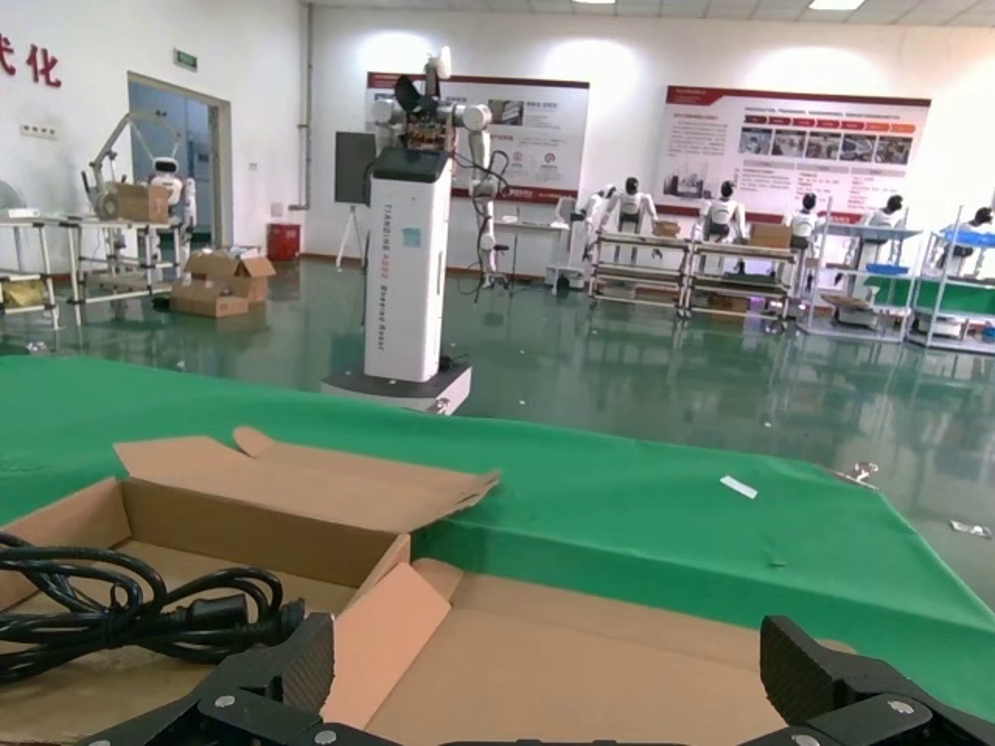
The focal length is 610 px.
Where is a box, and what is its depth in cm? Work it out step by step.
Location: (771, 237)
Opposite edges: (750, 236), (790, 236)
Apparent size = 790 - 750 = 40 px
Real size ≈ 35.3 cm
Depth = focal length · real size / apparent size = 610 · 35.3 / 40 = 538.3 cm
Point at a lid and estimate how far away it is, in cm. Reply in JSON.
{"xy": [381, 498], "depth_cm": 55.5}
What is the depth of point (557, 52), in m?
6.14
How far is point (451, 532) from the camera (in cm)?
51.9
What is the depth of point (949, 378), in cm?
451.5
